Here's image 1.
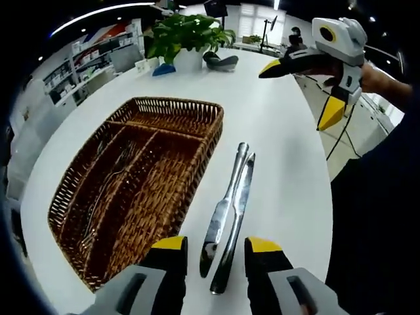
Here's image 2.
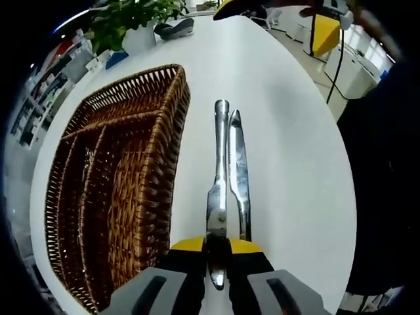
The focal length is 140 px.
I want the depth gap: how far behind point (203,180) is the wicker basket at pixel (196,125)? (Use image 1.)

0.063 m

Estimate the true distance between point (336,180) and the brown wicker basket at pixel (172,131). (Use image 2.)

0.205 m

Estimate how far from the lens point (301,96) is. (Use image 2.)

0.180 m

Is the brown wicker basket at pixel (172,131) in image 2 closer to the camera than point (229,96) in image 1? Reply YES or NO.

YES

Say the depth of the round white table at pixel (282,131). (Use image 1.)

0.282 m

